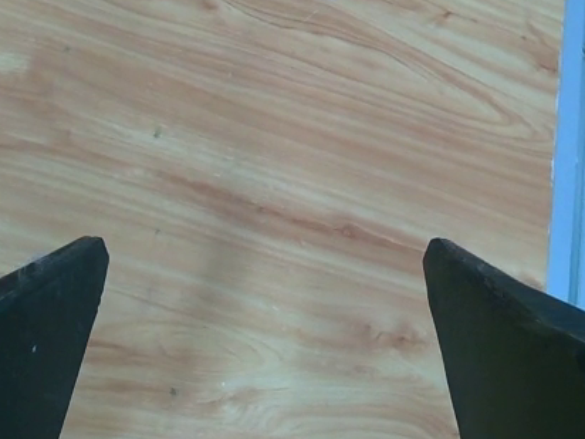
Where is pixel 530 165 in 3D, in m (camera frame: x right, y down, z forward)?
(0.167, -0.038, 0.386)

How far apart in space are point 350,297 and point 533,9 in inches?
10.59

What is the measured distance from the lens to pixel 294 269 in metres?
0.317

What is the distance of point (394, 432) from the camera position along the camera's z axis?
32.1 centimetres

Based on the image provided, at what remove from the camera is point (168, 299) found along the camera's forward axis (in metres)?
0.292

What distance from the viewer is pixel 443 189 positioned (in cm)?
35.8

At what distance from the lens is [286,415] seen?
0.992 ft

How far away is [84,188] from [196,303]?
0.276 ft

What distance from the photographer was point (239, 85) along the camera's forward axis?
0.323 metres

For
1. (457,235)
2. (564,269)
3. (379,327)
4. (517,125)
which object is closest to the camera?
(379,327)

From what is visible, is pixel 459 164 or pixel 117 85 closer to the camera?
pixel 117 85

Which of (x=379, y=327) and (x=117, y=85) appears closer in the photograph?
(x=117, y=85)

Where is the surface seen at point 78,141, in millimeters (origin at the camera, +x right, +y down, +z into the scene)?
(-113, -41, 288)

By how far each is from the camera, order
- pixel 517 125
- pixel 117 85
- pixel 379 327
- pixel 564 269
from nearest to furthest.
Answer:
pixel 117 85, pixel 379 327, pixel 517 125, pixel 564 269

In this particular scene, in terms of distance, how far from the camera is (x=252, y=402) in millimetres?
298

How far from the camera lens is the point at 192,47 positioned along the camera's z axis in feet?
1.039

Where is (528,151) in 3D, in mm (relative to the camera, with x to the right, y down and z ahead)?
(167, -48, 387)

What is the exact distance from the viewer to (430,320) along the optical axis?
0.340 metres

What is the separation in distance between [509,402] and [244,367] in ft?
0.706

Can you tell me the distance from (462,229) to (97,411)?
0.780 feet

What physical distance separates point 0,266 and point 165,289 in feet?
0.263

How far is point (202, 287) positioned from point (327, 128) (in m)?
0.122

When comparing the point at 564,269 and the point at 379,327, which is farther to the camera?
the point at 564,269
